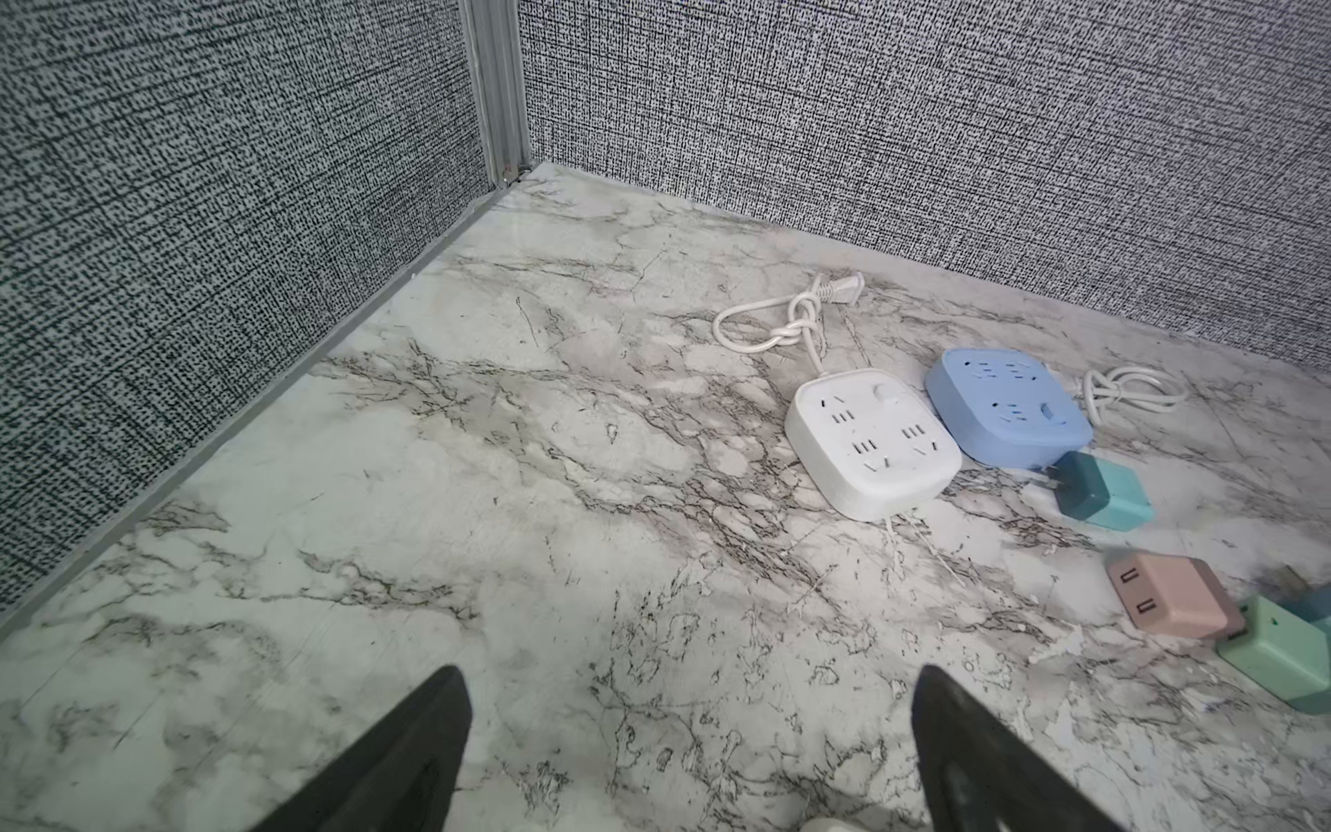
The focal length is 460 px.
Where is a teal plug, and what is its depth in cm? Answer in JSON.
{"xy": [1097, 492], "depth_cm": 31.4}
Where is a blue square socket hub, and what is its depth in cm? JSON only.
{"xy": [1014, 420], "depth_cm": 34.0}
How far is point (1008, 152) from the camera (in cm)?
48.3
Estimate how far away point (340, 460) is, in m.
0.280
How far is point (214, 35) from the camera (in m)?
0.285
